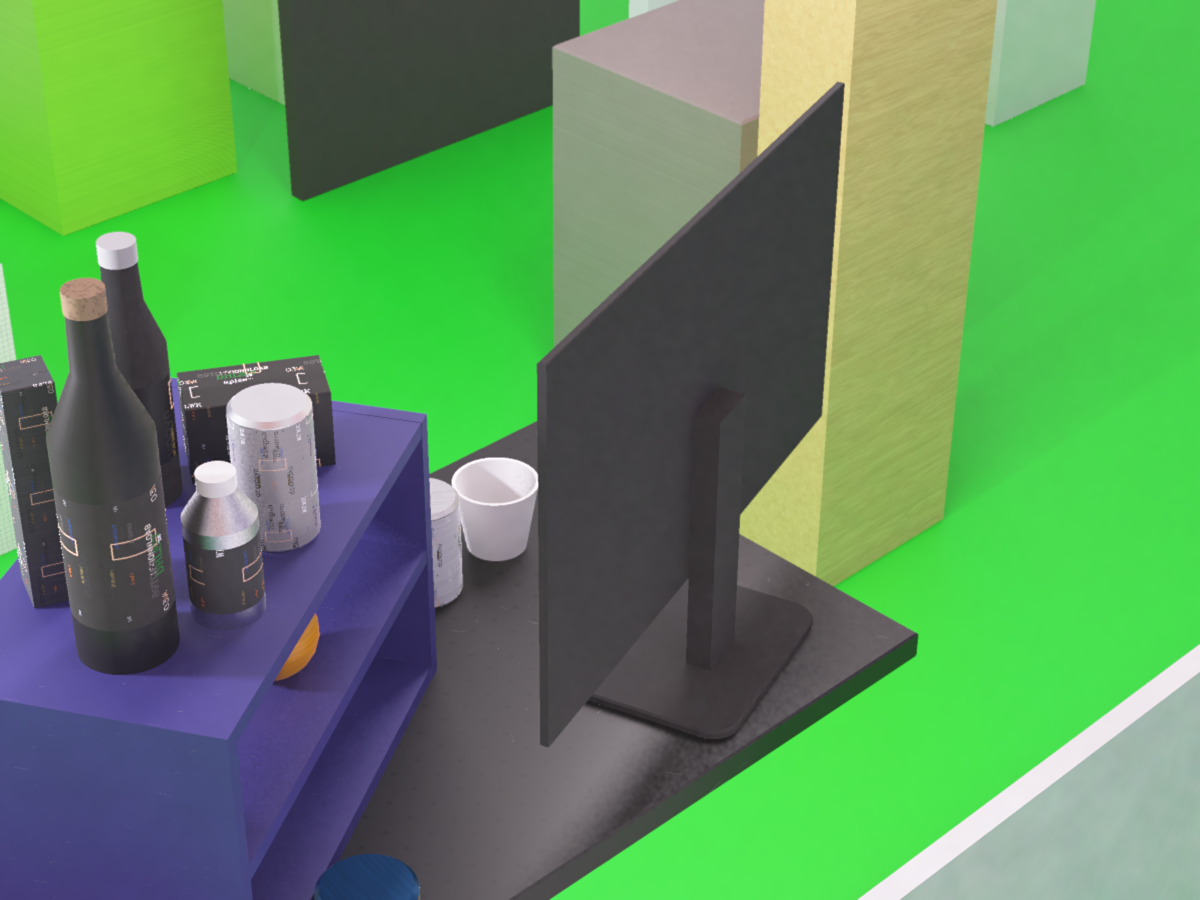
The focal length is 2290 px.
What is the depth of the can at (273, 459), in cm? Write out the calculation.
True span ≈ 13.4 cm
Opposite edges: (266, 383), (282, 552)
Span in the image = √((282 − 266)² + (552 − 383)²) = 170 px
Distance = focal length × true span / span in the image = 2290 × 13.4 / 170 = 180.5 cm
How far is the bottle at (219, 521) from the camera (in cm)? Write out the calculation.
True span ≈ 13.2 cm
Opposite edges: (213, 461), (230, 629)
Span in the image = √((230 − 213)² + (629 − 461)²) = 169 px
Distance = focal length × true span / span in the image = 2290 × 13.2 / 169 = 178.9 cm
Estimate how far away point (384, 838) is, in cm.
194.5
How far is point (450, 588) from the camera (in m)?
2.216
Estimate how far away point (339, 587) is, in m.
1.999
